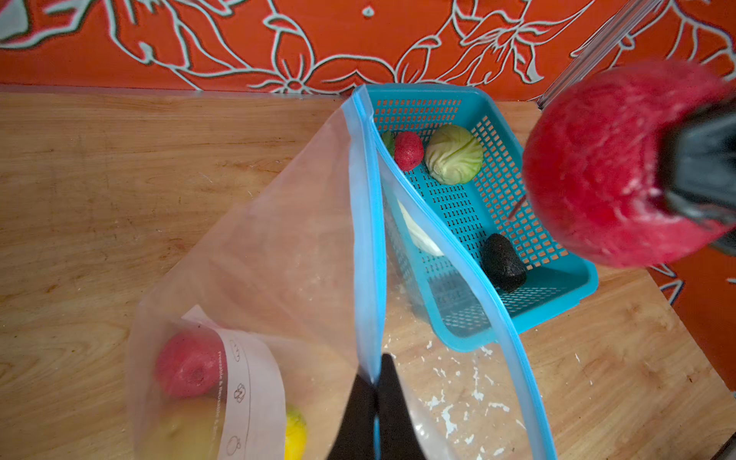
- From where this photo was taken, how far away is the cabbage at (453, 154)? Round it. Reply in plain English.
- The depth of the cabbage at (453, 154) is 16 inches.
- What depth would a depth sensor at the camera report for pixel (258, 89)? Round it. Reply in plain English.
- Looking through the camera, pixel (258, 89) is about 19 inches away.
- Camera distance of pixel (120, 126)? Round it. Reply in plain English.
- The distance from the camera to pixel (120, 126) is 14 inches.
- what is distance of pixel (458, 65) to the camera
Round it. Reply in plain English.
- In this image, the depth of pixel (458, 65) is roughly 22 inches.
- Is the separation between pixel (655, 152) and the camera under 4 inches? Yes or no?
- Yes.
